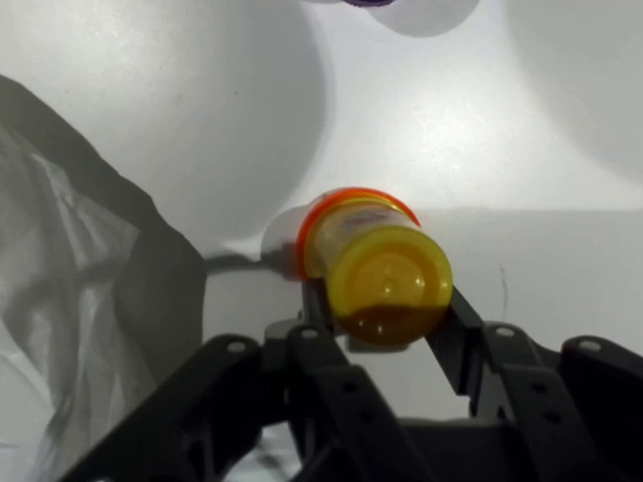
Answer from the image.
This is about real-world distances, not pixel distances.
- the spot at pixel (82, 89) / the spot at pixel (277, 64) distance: 7.5 cm
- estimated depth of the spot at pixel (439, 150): 20.0 cm
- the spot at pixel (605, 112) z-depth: 20.3 cm
